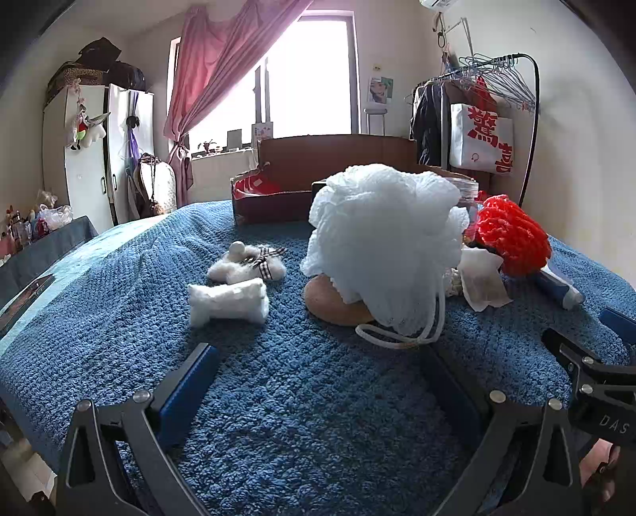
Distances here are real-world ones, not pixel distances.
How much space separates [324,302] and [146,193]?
1.868 meters

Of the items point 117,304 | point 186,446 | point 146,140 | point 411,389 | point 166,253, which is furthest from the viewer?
point 146,140

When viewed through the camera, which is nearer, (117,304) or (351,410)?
(351,410)

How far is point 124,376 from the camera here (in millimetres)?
87

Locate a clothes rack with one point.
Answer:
[535, 86]

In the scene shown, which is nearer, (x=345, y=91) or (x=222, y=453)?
(x=222, y=453)

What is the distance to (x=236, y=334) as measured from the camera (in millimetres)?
126

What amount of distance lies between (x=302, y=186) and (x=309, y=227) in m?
0.285

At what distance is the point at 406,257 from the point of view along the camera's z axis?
0.333 ft

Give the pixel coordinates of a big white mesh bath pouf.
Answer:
(384, 242)

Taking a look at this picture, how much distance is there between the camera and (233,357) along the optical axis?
0.109 meters

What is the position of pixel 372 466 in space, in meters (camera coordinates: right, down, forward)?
(0.017, 0.062, 0.060)

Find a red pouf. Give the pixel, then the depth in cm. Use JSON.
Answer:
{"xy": [513, 238], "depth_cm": 14.9}

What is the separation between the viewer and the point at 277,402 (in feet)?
0.282

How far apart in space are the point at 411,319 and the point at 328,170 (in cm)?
49.2

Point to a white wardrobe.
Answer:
[86, 159]

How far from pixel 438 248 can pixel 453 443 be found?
0.082 m

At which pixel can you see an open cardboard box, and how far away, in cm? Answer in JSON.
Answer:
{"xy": [274, 199], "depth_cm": 30.0}

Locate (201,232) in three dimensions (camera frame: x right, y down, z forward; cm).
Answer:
(-16.0, -5.9, 30.3)

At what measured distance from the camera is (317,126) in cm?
180.4

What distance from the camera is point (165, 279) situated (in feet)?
0.595

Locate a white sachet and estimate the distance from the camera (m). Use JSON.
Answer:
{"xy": [483, 284], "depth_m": 0.136}

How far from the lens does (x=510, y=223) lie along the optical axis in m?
0.151
